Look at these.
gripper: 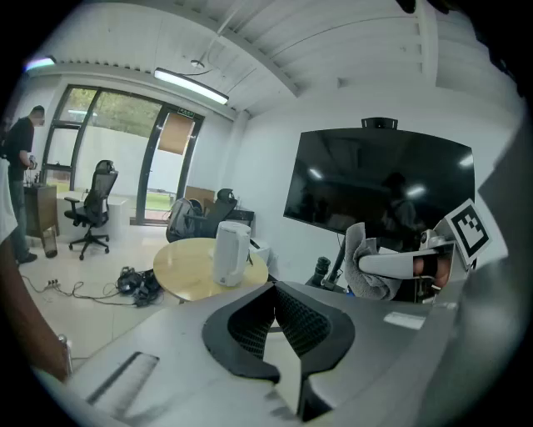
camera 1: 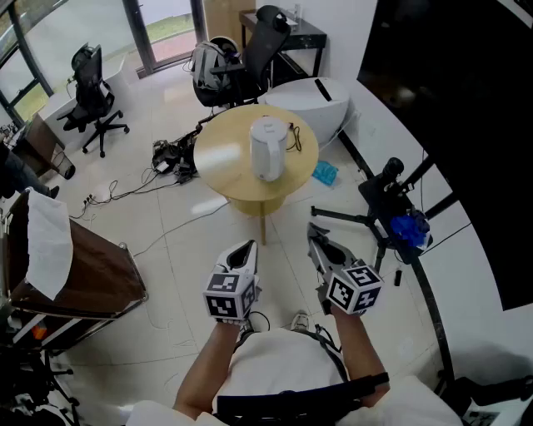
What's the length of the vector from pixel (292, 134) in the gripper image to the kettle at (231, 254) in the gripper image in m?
1.68 meters
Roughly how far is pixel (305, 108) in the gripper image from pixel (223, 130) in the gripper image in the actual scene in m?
1.80 meters
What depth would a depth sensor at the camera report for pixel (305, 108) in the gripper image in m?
1.38 meters
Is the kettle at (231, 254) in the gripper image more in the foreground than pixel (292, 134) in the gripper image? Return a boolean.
True
